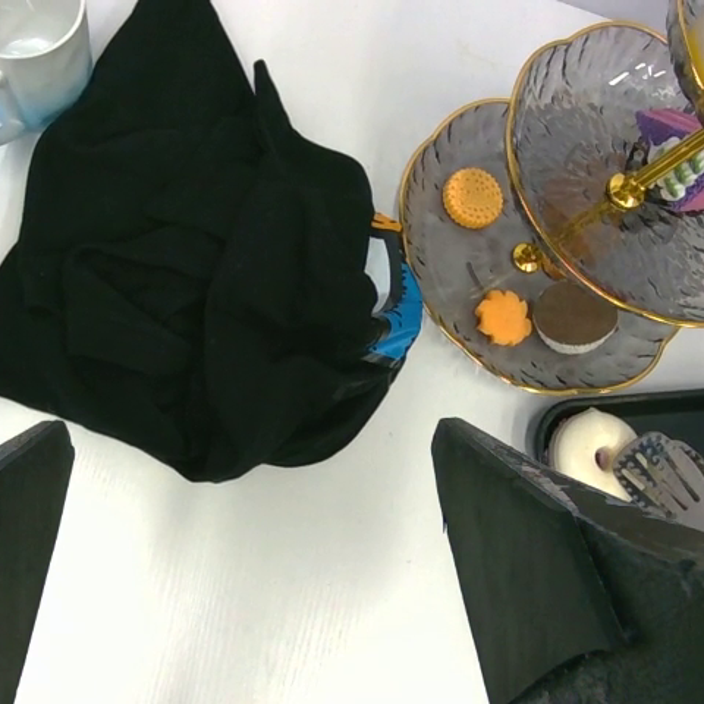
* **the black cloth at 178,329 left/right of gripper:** left
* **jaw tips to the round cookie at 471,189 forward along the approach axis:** 12.9 inches
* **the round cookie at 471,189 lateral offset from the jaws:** 6.6 inches to the right
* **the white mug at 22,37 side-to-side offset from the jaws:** 6.3 inches to the left
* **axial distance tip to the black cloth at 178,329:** 7.2 inches
